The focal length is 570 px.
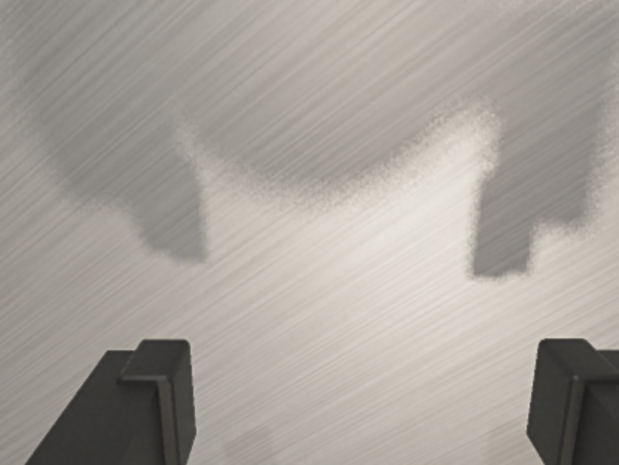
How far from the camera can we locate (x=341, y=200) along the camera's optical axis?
145mm

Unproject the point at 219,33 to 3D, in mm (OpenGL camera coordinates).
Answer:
(-21, 46, -135)

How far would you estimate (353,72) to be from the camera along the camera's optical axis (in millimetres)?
135

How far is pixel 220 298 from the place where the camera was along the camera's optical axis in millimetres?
158

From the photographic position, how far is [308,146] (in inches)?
5.57

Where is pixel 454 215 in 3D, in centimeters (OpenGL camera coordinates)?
(3.7, 0.4, -14.4)

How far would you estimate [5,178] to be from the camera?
152 millimetres

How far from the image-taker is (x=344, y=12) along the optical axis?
0.429ft

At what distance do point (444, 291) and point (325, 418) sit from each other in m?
0.053

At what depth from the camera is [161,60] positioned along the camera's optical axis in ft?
0.452

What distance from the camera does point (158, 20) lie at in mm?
135

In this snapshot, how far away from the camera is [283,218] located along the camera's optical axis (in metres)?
0.148

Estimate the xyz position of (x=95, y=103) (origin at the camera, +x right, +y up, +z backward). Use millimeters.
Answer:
(-53, 32, -143)
